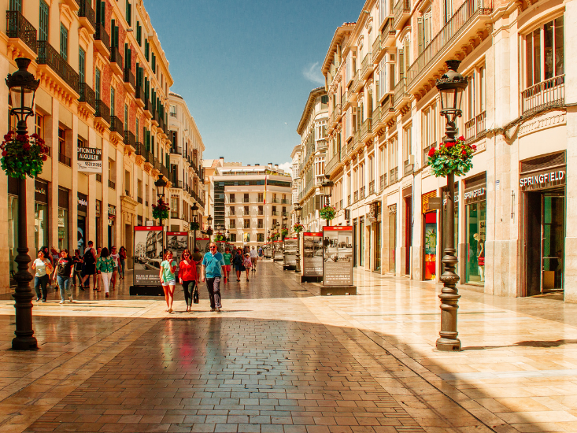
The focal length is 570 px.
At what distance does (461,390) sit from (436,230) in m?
19.1

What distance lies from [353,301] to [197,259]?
733 cm

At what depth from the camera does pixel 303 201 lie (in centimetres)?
7678

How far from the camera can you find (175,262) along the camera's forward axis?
14.8 metres

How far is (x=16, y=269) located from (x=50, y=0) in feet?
38.4

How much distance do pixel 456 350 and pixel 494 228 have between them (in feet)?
35.1

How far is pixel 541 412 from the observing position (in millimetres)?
5749

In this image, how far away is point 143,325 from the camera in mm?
11793

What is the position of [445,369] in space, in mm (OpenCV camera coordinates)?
(2073, 2023, 7693)

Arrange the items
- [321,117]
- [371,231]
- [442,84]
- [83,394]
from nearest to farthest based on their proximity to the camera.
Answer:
[83,394] < [442,84] < [371,231] < [321,117]

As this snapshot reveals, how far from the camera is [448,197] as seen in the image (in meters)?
9.55

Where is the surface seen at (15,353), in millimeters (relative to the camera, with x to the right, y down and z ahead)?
(-4144, 2074, 8427)

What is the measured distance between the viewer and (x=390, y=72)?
108 feet

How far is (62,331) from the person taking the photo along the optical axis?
10633 millimetres

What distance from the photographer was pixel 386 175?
3440cm

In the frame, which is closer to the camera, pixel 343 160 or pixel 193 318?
pixel 193 318

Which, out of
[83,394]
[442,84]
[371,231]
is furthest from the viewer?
[371,231]

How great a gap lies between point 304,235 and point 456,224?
662cm

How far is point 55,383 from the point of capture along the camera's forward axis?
6731 mm

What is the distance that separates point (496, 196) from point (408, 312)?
6517 mm

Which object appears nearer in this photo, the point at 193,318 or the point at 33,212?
the point at 193,318

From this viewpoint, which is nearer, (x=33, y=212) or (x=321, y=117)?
(x=33, y=212)

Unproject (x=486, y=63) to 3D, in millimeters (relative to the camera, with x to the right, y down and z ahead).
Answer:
(6660, -5178, 19772)
